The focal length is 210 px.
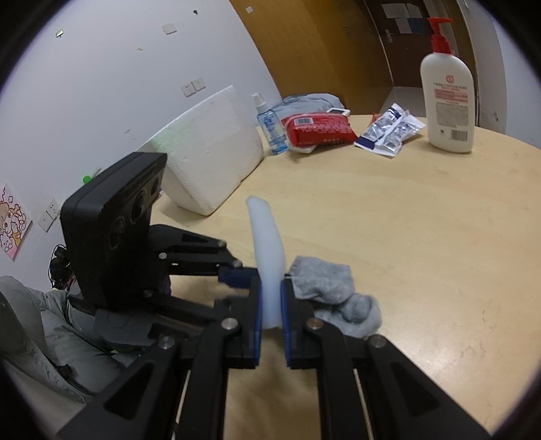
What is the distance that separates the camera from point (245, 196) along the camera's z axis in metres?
0.328

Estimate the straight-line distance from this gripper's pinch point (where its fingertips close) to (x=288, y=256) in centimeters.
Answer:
8.4

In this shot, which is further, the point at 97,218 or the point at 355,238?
the point at 355,238

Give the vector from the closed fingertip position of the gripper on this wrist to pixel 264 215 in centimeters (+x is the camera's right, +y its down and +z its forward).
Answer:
(-0.6, -4.8, 2.6)

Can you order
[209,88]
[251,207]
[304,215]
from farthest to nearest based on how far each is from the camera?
[209,88], [304,215], [251,207]

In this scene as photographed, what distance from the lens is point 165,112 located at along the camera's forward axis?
98.5 centimetres

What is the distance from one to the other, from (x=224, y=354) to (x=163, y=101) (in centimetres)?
136.8

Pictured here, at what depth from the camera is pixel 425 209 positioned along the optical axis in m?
0.172

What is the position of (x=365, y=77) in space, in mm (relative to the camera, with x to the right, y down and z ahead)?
(997, -1620, 1573)

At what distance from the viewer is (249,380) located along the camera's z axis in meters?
0.138

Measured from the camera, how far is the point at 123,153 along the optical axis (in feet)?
2.889

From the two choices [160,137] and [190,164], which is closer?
[160,137]

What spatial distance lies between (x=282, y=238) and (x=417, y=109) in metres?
2.797

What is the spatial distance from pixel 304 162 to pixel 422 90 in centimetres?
370.2

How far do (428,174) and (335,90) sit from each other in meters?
1.524

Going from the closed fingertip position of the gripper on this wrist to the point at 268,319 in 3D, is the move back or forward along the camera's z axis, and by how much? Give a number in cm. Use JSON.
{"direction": "back", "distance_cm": 2.0}

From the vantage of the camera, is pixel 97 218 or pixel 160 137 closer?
pixel 97 218

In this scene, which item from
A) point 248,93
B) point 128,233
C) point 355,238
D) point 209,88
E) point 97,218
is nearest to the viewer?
point 97,218

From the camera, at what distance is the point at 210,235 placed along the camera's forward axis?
11.74 inches

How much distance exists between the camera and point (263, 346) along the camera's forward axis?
15.6cm

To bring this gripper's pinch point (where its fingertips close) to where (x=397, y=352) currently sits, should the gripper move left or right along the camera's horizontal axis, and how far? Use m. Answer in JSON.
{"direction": "right", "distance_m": 0.046}

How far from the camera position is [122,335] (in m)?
0.086

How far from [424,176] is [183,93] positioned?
137.5cm

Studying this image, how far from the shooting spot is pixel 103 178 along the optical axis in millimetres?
82

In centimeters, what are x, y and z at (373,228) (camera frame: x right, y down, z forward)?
(10.2, -0.2, 18.9)

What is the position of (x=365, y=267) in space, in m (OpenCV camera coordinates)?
(0.082, 0.033, 0.167)

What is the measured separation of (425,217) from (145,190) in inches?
9.51
